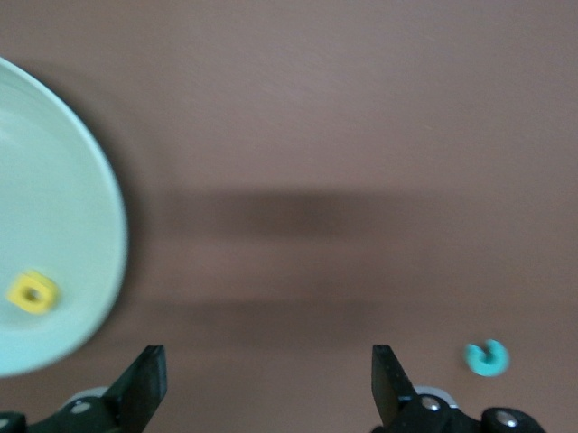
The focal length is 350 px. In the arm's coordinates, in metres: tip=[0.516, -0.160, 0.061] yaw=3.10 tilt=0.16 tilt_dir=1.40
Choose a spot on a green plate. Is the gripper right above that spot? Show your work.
Green plate: pixel (63, 218)
Spot straight below the gripper: (278, 288)
Offset right in the image ~ -0.133 m
Offset up in the image ~ 0.051 m
Image right, in the arm's axes = (cos(yaw), sin(yaw)) = (cos(3.10), sin(3.10)) = (-0.999, 0.042)
Image up, in the arm's axes = (-sin(yaw), cos(yaw)) = (-0.042, -0.999)
Move = offset right * image right + offset up * image up = -0.133 * (-0.999, 0.042) + 0.051 * (-0.042, -0.999) = (0.131, -0.057) m
New position = tip + move = (0.516, -0.160) + (0.131, -0.057) = (0.647, -0.217) m
Distance to move = sqrt(0.131**2 + (-0.057)**2) = 0.143 m
Lined up (within 0.02 m)? 0.143 >= 0.02, so no
